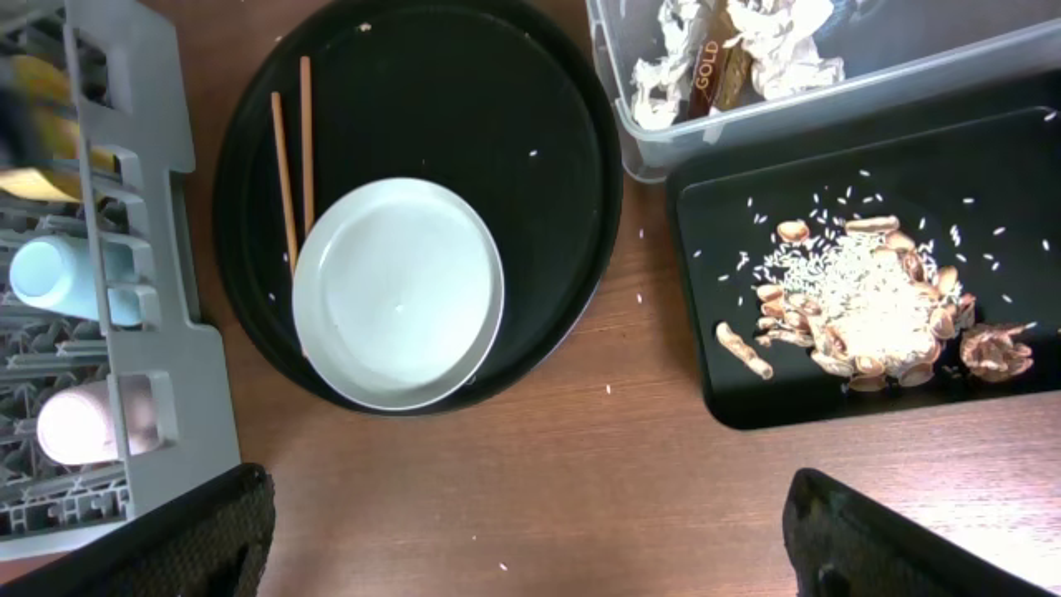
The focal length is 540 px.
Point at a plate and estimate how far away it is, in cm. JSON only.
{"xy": [398, 291], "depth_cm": 45.1}
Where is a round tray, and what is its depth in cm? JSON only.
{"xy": [547, 150], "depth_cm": 43.1}
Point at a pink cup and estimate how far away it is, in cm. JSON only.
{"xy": [75, 422], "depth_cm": 39.9}
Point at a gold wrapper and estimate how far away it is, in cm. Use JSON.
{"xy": [715, 70], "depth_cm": 37.5}
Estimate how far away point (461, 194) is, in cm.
44.6
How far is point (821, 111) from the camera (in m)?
0.365
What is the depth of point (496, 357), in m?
0.429
